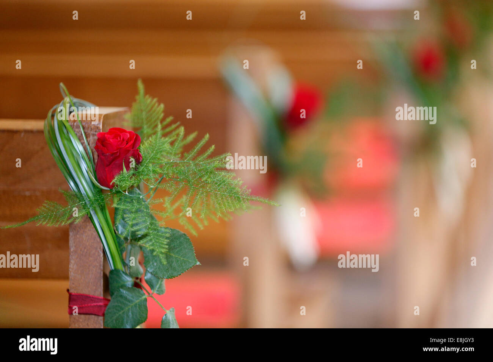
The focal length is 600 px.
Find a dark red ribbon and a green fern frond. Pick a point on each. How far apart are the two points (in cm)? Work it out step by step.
Dark red ribbon: at (87, 304), depth ≈ 75.4 cm
Green fern frond: at (182, 170), depth ≈ 71.0 cm
Difference in the image plane ≈ 20.6 cm
Depth difference = 75.4 − 71.0 = 4.4 cm
Distance = √(difference in the image plane² + depth difference²) = √(20.6² + 4.4²) = 21.1 cm
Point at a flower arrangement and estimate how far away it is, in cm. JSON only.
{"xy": [135, 200], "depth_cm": 70.9}
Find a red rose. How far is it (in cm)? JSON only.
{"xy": [115, 153], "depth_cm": 68.6}
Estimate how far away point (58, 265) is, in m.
0.800
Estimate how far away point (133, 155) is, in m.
0.701
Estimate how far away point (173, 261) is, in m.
0.718
